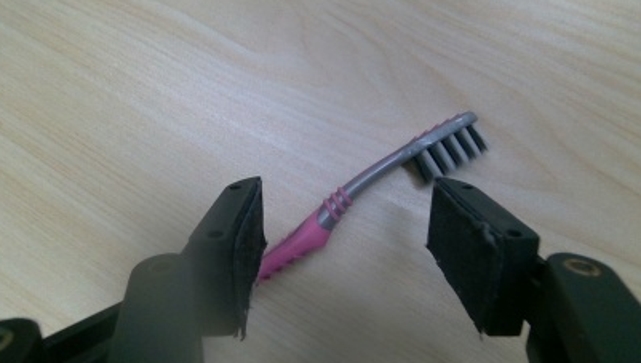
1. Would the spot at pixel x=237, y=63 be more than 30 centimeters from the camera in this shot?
no
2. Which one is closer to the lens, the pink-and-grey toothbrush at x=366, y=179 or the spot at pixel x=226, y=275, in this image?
the spot at pixel x=226, y=275
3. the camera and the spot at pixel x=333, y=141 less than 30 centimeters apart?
yes
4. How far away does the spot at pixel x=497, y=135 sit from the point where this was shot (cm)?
13.8 centimeters
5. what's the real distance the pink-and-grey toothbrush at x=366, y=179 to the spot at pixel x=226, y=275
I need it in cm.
7.1 centimeters
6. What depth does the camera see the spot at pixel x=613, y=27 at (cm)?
14.5 centimeters
